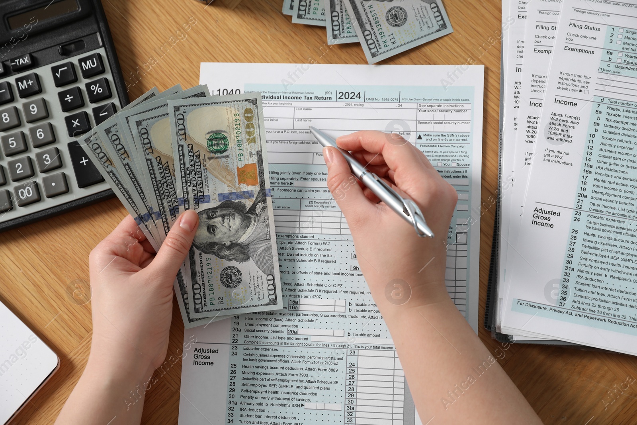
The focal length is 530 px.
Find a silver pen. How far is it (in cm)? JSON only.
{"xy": [381, 188], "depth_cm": 34.4}
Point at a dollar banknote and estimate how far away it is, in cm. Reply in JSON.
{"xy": [164, 178], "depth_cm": 39.5}
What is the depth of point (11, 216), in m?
0.39
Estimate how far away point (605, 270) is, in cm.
38.4
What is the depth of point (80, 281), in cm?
40.1
